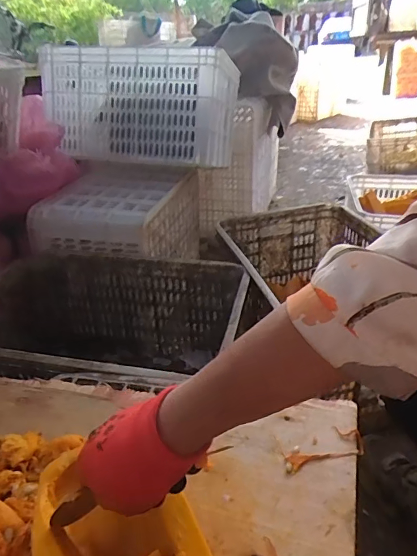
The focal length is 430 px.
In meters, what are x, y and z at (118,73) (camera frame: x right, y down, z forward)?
(-0.229, -0.520, 1.095)

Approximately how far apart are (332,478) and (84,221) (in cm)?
72.1

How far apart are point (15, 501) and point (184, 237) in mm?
883

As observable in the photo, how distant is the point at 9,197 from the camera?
0.95 m

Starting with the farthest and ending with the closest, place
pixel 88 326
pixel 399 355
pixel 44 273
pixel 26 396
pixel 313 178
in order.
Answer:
pixel 313 178 > pixel 88 326 > pixel 44 273 > pixel 26 396 > pixel 399 355

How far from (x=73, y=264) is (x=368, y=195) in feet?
2.90

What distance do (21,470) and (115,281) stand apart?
510 mm

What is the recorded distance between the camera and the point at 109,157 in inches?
44.66

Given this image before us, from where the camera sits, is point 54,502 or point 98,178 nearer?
point 54,502

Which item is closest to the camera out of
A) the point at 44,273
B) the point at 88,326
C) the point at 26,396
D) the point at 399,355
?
the point at 399,355

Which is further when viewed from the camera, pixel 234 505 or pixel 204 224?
pixel 204 224

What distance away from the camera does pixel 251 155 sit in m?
1.47

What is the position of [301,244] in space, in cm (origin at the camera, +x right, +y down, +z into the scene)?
(24.9, -8.9, 115.7)

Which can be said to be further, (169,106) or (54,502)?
(169,106)

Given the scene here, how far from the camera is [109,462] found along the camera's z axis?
31.6cm

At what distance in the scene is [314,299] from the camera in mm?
283

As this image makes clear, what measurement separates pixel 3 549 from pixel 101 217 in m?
0.69

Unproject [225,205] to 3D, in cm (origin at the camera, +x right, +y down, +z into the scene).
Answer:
(5.9, -25.6, 152.2)

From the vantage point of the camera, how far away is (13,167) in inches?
36.88

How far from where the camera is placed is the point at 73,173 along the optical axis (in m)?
1.07

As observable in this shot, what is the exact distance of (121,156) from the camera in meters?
1.13

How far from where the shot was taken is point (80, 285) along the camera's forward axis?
947 mm

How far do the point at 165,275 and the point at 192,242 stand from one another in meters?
0.41
